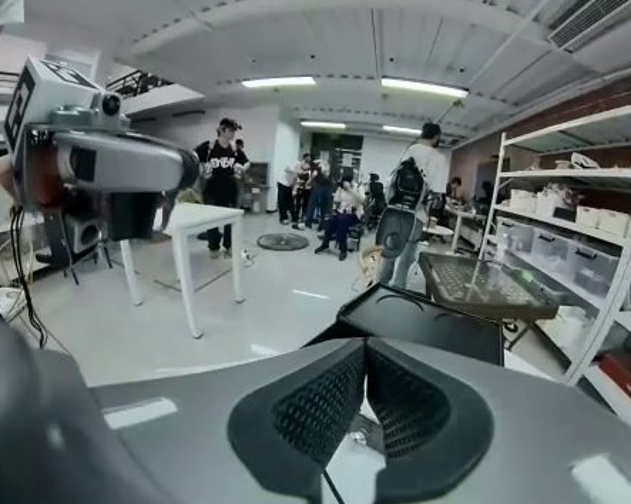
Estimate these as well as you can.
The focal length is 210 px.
what depth is the box at <418, 316> at
(in feet)
Answer: 1.1 ft
distance the box at <418, 316> and the surface at <499, 96>
(in feet)
Answer: 14.0 ft
What depth does the camera see the surface at <499, 96> at, in feet?
Answer: 7.1 ft
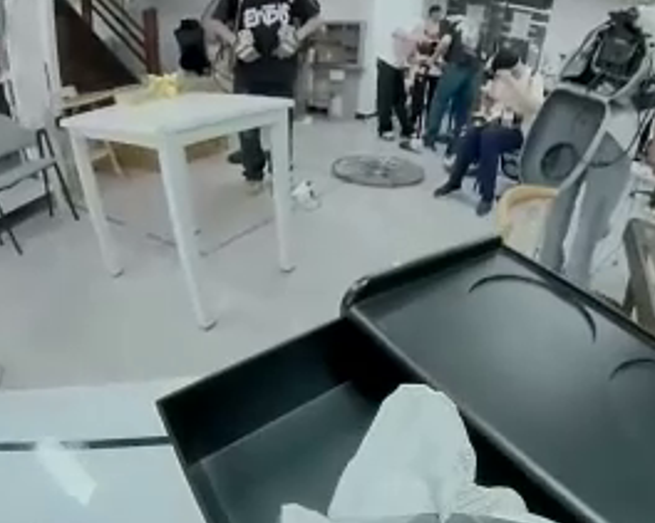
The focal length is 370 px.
what depth is the surface at <641, 21> at
(in feet)
Answer: 3.3 ft
distance the surface at <641, 43> and the surface at <348, 11>
(in feet)
Answer: 14.2 ft
What depth does the camera see the surface at <641, 43> at, in feet?
Answer: 3.2 ft
